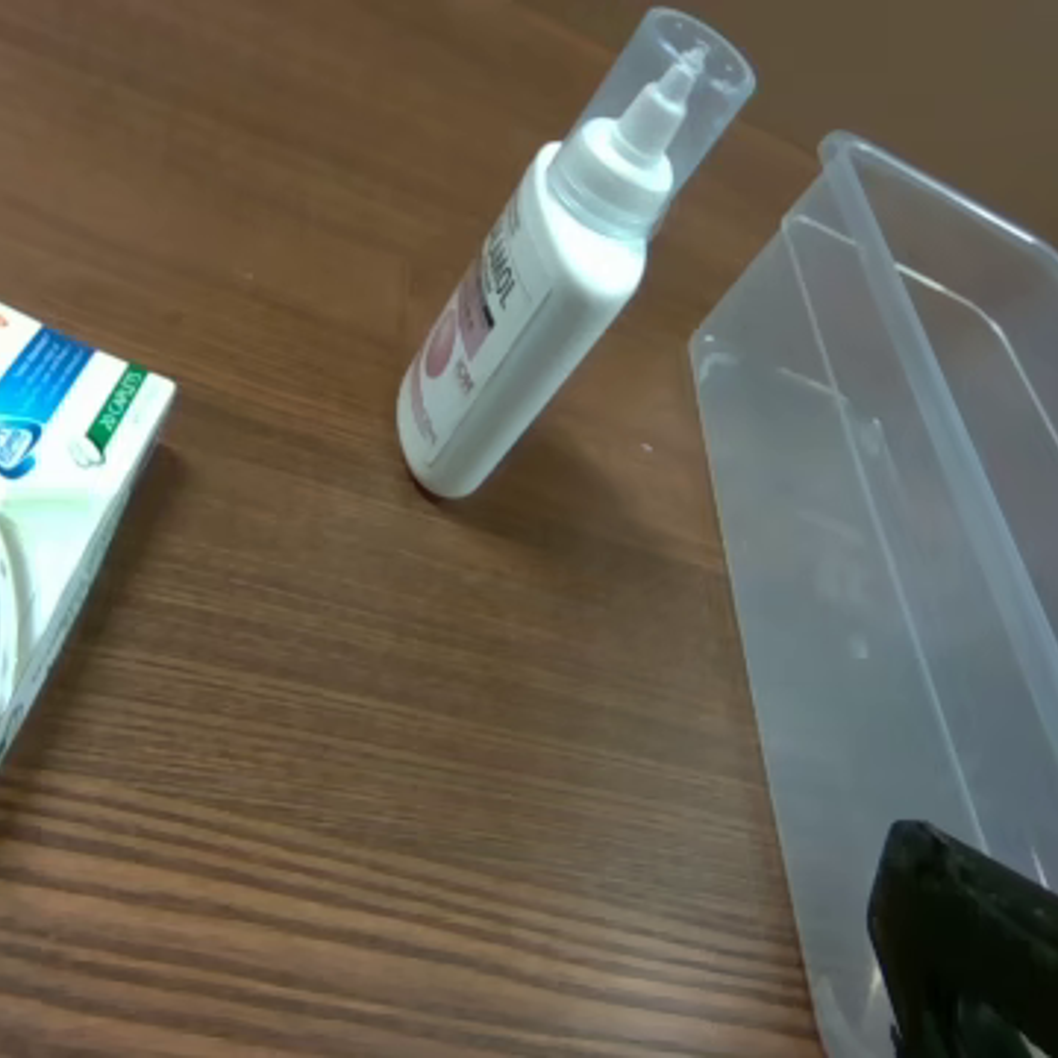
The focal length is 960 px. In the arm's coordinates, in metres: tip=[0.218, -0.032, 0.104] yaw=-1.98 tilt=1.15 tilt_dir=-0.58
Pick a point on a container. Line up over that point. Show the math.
Container: pixel (1000, 586)
Spot straight below the gripper: below the image
Error right in the image ~ 0.165 m
Error up in the image ~ 0.100 m
Image right, in the arm's axes = (cos(yaw), sin(yaw)) = (cos(-1.98), sin(-1.98)) = (-0.398, -0.917)
Image up, in the arm's axes = (-sin(yaw), cos(yaw)) = (0.917, -0.398)
Move = error right * image right + error up * image up = 0.165 * (-0.398, -0.917) + 0.100 * (0.917, -0.398) = (0.026, -0.191) m
Target = tip + move = (0.218, -0.032) + (0.026, -0.191) = (0.244, -0.223) m
Distance to move = sqrt(0.026**2 + (-0.191)**2) = 0.193 m
Lined up to begin with (within 0.02 m)? 0.193 >= 0.02, so no
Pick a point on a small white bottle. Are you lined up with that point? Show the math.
Small white bottle: pixel (556, 268)
Spot straight below the gripper: below the image
Error right in the image ~ 0.048 m
Error up in the image ~ 0.161 m
Image right, in the arm's axes = (cos(yaw), sin(yaw)) = (cos(-1.98), sin(-1.98)) = (-0.398, -0.917)
Image up, in the arm's axes = (-sin(yaw), cos(yaw)) = (0.917, -0.398)
Move = error right * image right + error up * image up = 0.048 * (-0.398, -0.917) + 0.161 * (0.917, -0.398) = (0.129, -0.108) m
Target = tip + move = (0.218, -0.032) + (0.129, -0.108) = (0.347, -0.140) m
Distance to move = sqrt(0.129**2 + (-0.108)**2) = 0.168 m
Lined up (within 0.02 m)? 0.168 >= 0.02, so no
